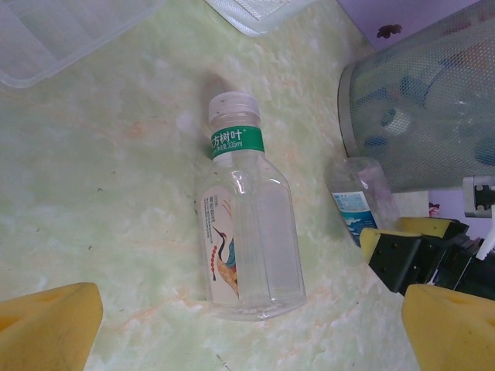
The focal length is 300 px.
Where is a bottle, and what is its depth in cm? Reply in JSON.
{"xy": [255, 281], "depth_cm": 18.8}
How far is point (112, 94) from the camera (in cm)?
19.7
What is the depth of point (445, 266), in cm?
27.4
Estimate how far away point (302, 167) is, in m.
0.339
